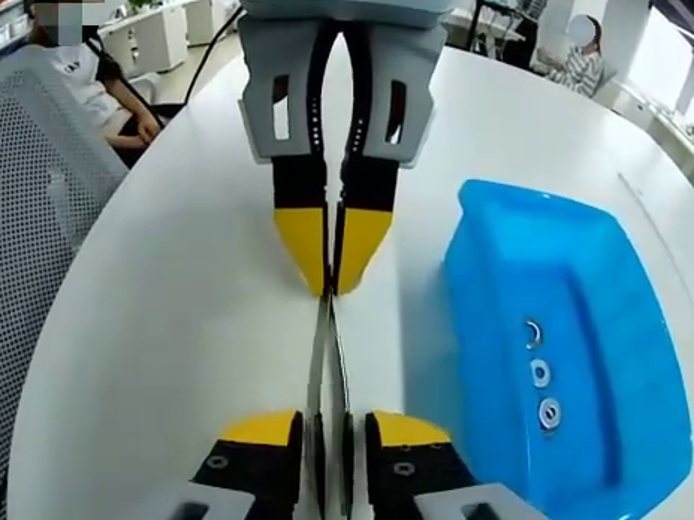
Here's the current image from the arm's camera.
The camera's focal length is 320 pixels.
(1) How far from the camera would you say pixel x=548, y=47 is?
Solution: Relative to the camera, pixel x=548, y=47 sits at a depth of 148 centimeters.
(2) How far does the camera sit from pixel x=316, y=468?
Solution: From the viewpoint of this photo, pixel x=316, y=468 is 11 centimeters away.
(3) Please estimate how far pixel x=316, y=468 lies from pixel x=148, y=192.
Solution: A string stretched from pixel x=316, y=468 to pixel x=148, y=192 would measure 21 centimeters.
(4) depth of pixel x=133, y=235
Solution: In this image, the depth of pixel x=133, y=235 is roughly 17 centimeters.
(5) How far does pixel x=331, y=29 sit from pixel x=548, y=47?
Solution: Taking depth into account, pixel x=548, y=47 and pixel x=331, y=29 are 241 centimeters apart.
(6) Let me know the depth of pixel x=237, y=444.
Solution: From the lens, pixel x=237, y=444 is about 8 centimeters away.
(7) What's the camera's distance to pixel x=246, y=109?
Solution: The camera is separated from pixel x=246, y=109 by 11 centimeters.
